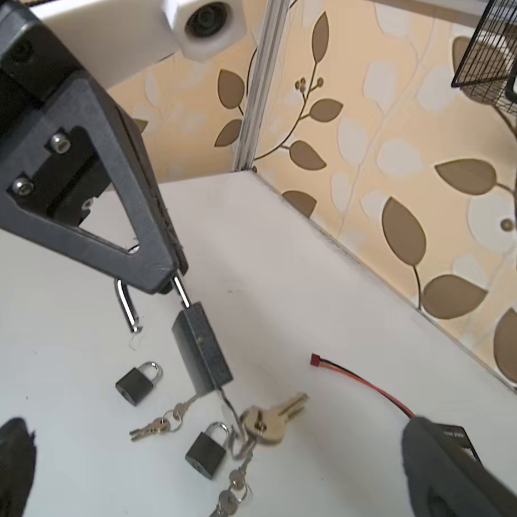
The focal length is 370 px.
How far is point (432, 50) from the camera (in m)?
0.573
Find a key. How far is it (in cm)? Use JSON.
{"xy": [159, 425], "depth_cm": 39.1}
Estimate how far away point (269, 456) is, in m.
0.393
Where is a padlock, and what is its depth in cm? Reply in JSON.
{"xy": [134, 386], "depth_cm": 41.6}
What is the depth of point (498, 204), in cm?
53.4
